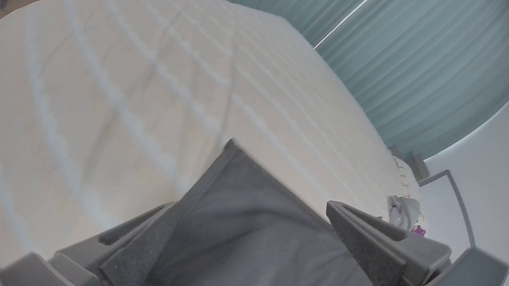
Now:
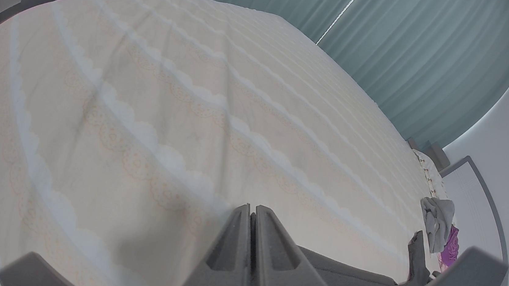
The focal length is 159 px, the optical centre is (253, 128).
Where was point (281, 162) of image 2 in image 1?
[260, 124]
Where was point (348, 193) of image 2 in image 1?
[307, 158]
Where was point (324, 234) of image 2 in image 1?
[283, 174]
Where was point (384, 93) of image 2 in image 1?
[374, 101]
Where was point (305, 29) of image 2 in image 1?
[307, 32]
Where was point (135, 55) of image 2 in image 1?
[174, 46]
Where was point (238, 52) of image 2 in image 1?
[241, 51]
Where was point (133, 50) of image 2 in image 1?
[172, 42]
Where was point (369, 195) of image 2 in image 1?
[328, 168]
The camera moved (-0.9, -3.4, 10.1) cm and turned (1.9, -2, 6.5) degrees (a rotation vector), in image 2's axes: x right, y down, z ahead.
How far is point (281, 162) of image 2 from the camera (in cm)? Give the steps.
In image 1: (260, 124)
Lens distortion: small
Corrected for the turn = (260, 124) rotated by (-1.9, 2, -6.5) degrees = (265, 128)
Disparity in y = 128 - 162 = -34 px
Pixels from centre = 128 - 128 = 0 px
Depth = (focal length × move down - pixels from centre × move ahead) / disparity = (159 × (-3.4) - 0 × 10.1) / (-34) = (-540.6 - 0) / (-34) = -540.6 / (-34) = 15.9 cm
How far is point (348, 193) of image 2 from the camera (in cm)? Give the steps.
In image 1: (307, 158)
Lens distortion: too large to triangulate
Estimated depth ≈ 19.2 cm
